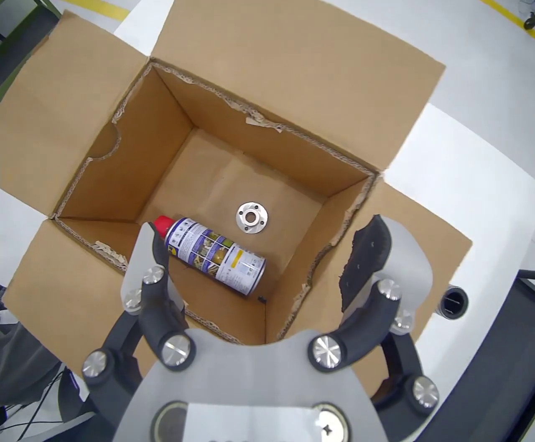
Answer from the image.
The true width of the round metal flange at (x=251, y=217) is 5.8 cm.
The depth at the spray can at (x=215, y=255) is 29.5 cm.
